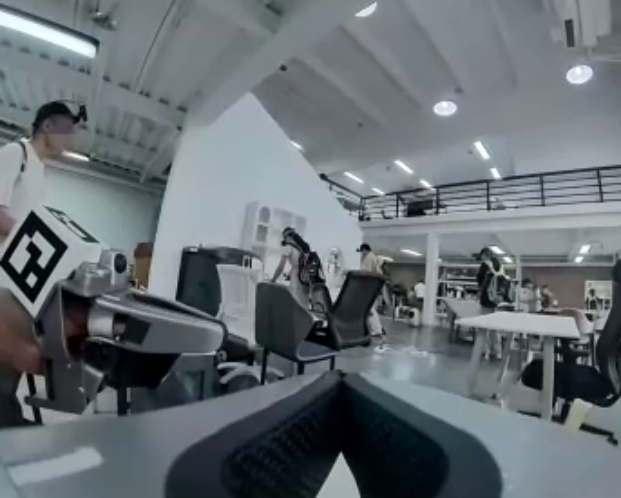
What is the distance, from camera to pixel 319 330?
1883 millimetres

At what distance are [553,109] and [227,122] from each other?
6203 mm

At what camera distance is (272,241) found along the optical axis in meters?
3.969

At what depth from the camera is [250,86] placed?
1984 millimetres

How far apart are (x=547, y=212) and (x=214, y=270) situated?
5673 millimetres

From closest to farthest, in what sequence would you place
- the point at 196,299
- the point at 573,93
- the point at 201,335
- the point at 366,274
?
the point at 201,335 < the point at 366,274 < the point at 196,299 < the point at 573,93

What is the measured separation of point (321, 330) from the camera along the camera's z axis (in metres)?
1.881

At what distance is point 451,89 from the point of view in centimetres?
512.9

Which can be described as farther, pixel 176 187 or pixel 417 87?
pixel 417 87

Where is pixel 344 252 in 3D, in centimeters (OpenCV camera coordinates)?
(64.4, 6.8, 510.8)

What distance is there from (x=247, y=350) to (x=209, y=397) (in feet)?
2.834

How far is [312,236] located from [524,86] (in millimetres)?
5507

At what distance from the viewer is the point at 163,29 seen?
1.651m

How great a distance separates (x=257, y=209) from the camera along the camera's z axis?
379.5cm

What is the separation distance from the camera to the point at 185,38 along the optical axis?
1.758m

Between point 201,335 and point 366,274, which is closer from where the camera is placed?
point 201,335

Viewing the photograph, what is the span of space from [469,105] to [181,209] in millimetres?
6158

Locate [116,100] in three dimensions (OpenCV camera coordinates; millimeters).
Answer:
(-2103, -1547, 2427)

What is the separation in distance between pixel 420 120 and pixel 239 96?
5367 millimetres

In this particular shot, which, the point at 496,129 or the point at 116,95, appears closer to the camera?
the point at 116,95

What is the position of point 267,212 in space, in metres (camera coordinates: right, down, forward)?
(-0.628, -0.518, 3.914)

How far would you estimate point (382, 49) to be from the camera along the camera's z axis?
14.688ft

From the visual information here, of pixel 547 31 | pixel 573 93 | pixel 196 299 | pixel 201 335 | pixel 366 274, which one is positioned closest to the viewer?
pixel 201 335
